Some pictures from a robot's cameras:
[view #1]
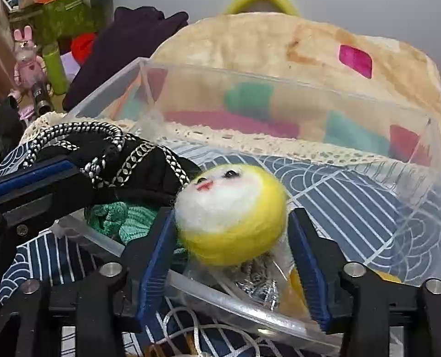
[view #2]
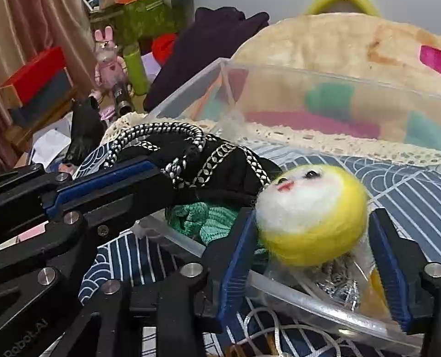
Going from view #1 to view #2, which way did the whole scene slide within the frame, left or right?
Right.

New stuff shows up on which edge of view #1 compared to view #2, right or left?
Right.

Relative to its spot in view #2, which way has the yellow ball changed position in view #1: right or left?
Left.

